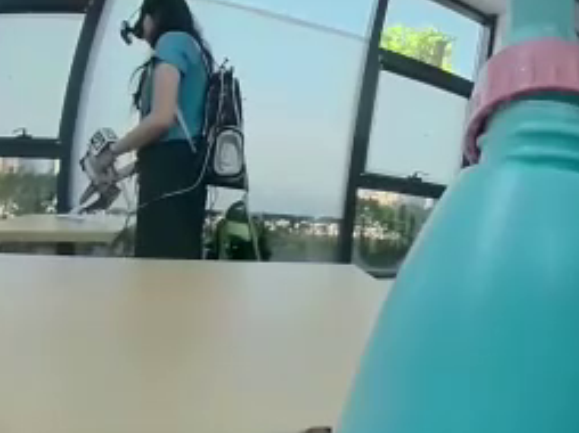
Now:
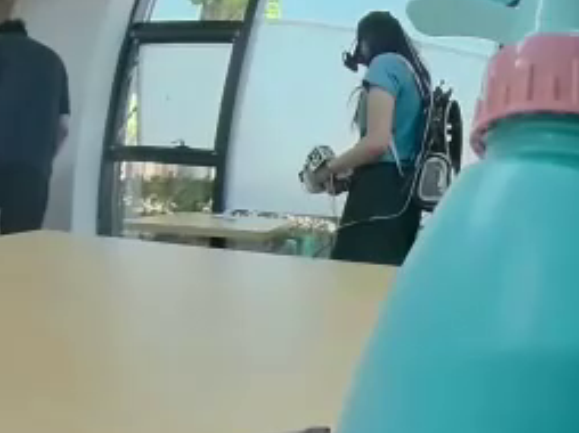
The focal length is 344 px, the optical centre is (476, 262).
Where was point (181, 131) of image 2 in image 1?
[22, 117]
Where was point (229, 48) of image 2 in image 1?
[80, 20]
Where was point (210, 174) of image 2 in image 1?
[54, 167]
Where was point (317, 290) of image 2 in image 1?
[185, 298]
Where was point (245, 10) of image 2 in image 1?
out of view
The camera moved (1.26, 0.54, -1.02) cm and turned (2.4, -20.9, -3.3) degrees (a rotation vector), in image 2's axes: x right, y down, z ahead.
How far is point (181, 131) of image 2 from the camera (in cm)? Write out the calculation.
Same point in image 1: (22, 117)
Lens distortion: too large to triangulate
Depth: about 177.8 cm
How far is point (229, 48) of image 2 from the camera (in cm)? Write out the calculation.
Same point in image 1: (80, 20)
Lens distortion: too large to triangulate
Depth: about 173.9 cm
